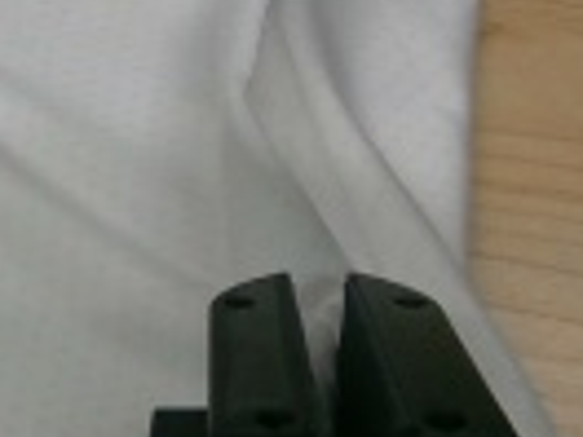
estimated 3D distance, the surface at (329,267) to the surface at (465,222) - 32 millimeters
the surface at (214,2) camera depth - 157 millimeters
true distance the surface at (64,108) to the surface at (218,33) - 27 millimeters
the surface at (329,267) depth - 117 millimeters
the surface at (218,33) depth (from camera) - 154 millimeters
